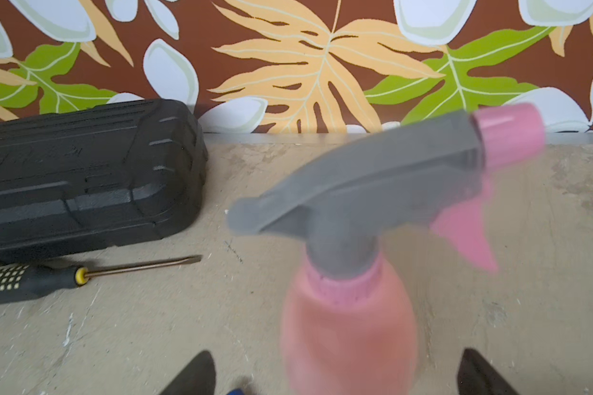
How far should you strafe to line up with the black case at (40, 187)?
Roughly 9.8 inches left.
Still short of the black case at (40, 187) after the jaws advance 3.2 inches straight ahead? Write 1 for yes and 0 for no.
1
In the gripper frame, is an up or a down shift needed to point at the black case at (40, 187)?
Move the gripper down.
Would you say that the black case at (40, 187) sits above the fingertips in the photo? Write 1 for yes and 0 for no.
1.
